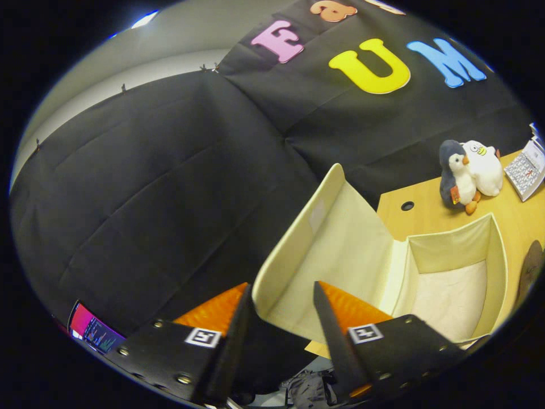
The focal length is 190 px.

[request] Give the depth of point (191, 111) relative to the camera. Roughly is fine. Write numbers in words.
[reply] Sixty-nine centimetres.
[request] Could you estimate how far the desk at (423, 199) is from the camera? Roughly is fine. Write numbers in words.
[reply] Fifty-four centimetres.
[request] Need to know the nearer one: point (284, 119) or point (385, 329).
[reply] Point (385, 329).
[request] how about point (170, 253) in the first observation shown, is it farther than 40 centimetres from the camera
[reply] Yes.
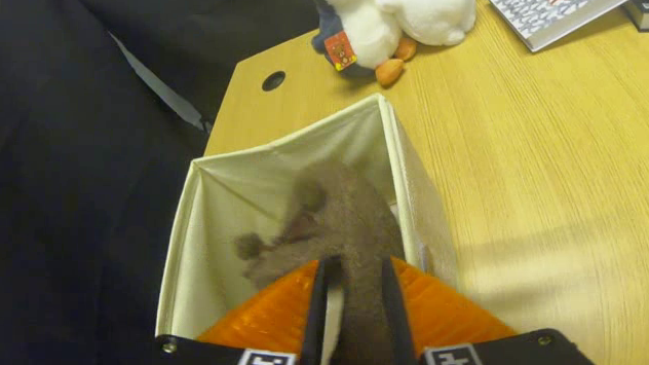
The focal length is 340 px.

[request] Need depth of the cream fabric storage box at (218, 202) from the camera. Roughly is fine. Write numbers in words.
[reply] Thirty-one centimetres.
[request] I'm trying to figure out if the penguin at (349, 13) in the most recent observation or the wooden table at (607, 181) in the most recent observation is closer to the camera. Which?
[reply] The wooden table.
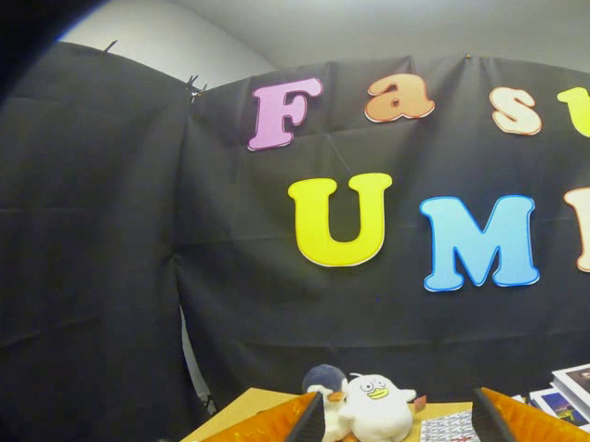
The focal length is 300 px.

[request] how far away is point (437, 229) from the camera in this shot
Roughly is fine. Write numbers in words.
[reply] Eighty-one centimetres.
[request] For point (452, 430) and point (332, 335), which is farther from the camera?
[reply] Point (332, 335).
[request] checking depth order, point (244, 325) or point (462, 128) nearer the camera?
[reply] Point (462, 128).
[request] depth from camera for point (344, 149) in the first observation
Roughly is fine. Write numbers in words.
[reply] Eighty-three centimetres.
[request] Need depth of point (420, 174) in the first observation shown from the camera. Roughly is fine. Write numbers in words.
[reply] Sixty-five centimetres.
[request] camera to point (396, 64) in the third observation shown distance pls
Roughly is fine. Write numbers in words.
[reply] Ninety-nine centimetres.
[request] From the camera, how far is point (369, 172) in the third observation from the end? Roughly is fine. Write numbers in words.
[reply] Eighty-three centimetres.
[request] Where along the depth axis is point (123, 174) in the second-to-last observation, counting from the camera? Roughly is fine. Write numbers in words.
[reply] Eighty centimetres.
